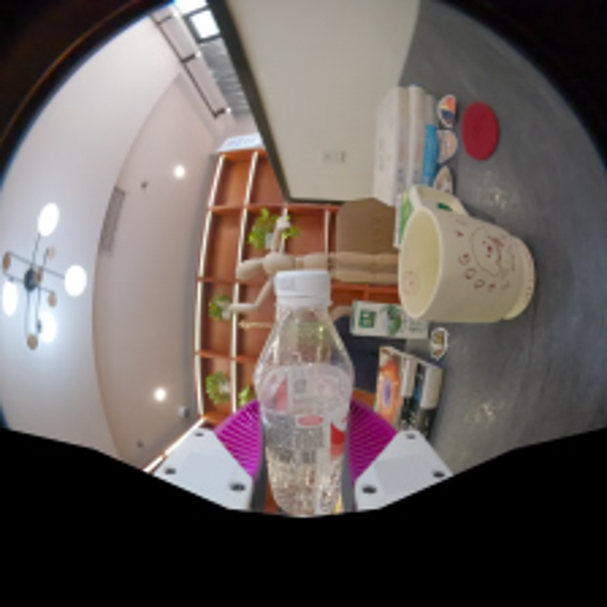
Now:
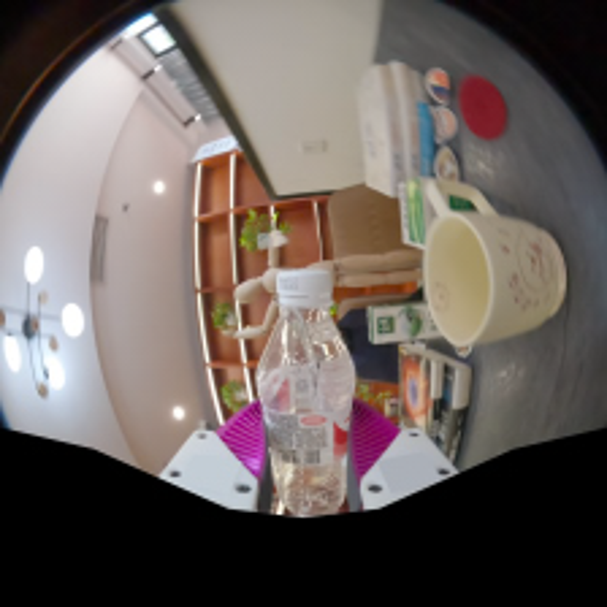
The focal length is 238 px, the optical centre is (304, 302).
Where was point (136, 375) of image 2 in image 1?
[126, 349]
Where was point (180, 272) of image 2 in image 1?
[185, 257]
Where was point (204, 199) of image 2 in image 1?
[221, 191]
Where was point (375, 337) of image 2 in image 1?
[356, 329]
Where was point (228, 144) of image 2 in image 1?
[253, 141]
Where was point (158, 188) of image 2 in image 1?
[178, 172]
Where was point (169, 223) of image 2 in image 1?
[183, 208]
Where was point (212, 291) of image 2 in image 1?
[214, 281]
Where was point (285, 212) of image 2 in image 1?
[297, 217]
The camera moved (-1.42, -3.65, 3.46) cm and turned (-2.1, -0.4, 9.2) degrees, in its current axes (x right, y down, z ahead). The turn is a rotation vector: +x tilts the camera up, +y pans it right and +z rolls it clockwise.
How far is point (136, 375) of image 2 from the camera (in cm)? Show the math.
Match in image 1: (126, 349)
Lens distortion: too large to triangulate
Estimated depth ≈ 146.9 cm
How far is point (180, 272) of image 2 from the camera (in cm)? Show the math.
Match in image 1: (185, 257)
Lens distortion: too large to triangulate
Estimated depth ≈ 224.1 cm
